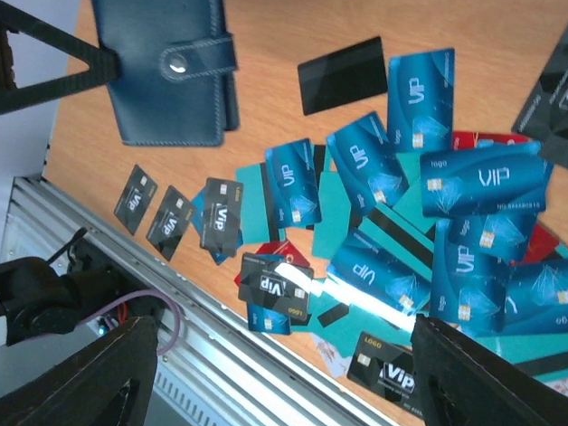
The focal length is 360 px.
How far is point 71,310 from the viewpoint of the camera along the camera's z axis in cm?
41.0

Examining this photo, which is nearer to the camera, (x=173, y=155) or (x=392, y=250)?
(x=392, y=250)

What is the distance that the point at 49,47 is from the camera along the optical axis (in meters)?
0.568

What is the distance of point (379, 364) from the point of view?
0.329 metres

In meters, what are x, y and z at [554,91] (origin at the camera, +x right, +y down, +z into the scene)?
(0.199, -0.089, 0.258)

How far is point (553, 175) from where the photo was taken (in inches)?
10.30

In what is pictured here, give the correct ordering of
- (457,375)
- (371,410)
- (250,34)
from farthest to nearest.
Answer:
(250,34) → (371,410) → (457,375)

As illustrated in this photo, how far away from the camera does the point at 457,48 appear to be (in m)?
0.288

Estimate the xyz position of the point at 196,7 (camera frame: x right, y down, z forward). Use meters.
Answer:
(-0.052, -0.122, 0.208)

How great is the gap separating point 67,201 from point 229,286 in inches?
13.31

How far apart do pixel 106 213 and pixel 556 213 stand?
526 mm

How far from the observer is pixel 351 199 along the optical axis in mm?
334

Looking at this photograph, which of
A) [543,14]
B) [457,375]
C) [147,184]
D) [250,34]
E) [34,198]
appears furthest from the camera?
[34,198]

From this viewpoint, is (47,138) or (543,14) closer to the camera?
(543,14)

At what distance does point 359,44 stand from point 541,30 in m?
0.139

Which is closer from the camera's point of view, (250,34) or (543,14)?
(543,14)

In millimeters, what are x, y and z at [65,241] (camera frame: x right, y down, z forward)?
(-347, 44, 559)

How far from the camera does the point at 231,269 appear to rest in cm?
40.8

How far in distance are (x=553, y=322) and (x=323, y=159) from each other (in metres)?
0.226

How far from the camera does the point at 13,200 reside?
637mm

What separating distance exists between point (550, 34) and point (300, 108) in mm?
206

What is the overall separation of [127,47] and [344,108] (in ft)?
0.643

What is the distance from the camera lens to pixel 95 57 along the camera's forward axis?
0.690 feet
